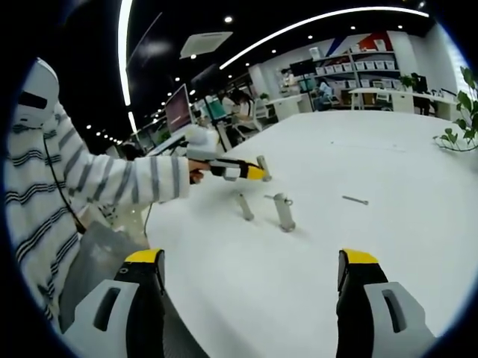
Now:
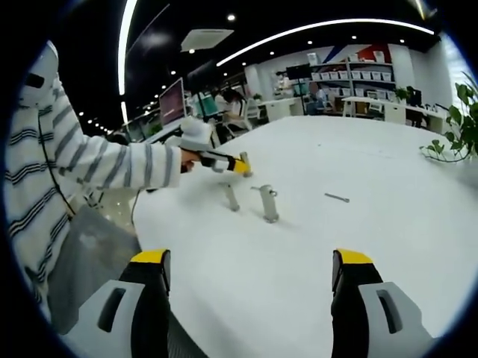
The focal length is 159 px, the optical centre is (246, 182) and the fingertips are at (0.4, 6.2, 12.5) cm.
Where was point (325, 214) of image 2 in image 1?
[343, 220]
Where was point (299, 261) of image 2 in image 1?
[317, 273]
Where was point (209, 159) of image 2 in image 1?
[219, 168]
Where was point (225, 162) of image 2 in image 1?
[236, 170]
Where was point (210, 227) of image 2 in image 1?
[224, 240]
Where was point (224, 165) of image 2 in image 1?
[235, 173]
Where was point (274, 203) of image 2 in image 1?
[290, 212]
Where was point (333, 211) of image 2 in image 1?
[351, 215]
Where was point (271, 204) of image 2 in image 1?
[286, 213]
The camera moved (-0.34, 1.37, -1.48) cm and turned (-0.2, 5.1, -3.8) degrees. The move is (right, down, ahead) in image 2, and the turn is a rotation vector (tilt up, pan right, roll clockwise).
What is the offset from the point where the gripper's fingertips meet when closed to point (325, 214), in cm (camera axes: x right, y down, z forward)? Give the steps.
Match in image 1: (343, 220)
Lens distortion: too large to triangulate
Depth ≈ 24.1 cm
Right of the camera ≈ 13.3 cm
Down from the camera ≈ 5.5 cm
Offset = (right, down, depth) − fingertips = (13.3, 5.5, 24.1) − (0.4, 6.2, 12.5) = (12.9, -0.7, 11.6) cm
Between the fingers? no
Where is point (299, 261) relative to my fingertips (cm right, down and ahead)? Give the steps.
Match in image 1: (317, 273)
Lens distortion: too large to triangulate
Depth ≈ 18.5 cm
Right of the camera ≈ 7.0 cm
Down from the camera ≈ 10.6 cm
Offset = (right, down, depth) − fingertips = (7.0, 10.6, 18.5) − (0.4, 6.2, 12.5) = (6.6, 4.4, 6.0) cm
Between the fingers? no
